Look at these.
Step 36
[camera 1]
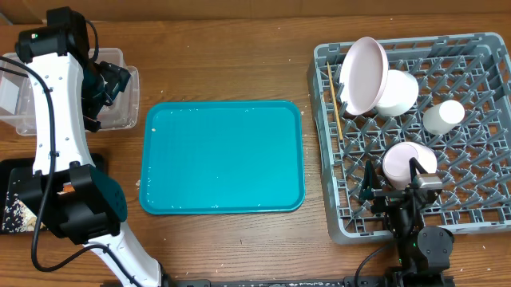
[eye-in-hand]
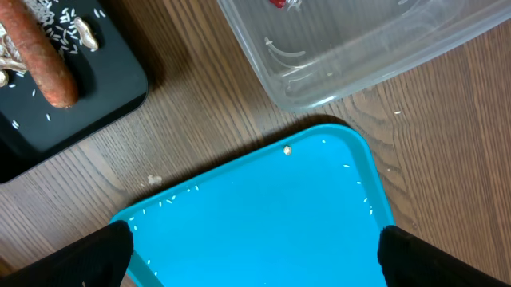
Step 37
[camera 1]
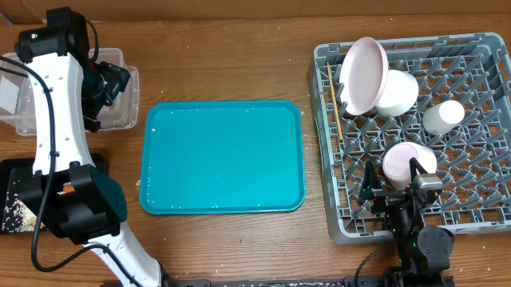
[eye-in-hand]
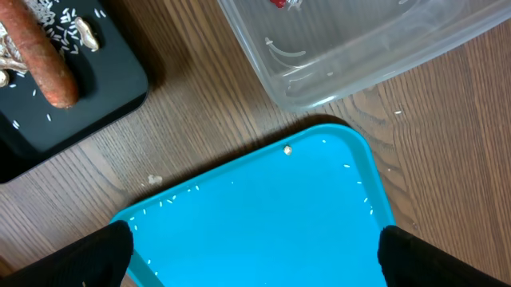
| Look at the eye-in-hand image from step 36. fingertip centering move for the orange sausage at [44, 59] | left: 176 millimeters and up: 42 millimeters |
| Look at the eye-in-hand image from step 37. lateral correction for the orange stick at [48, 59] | left |
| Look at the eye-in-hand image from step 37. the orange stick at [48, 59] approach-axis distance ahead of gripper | 153 millimeters |
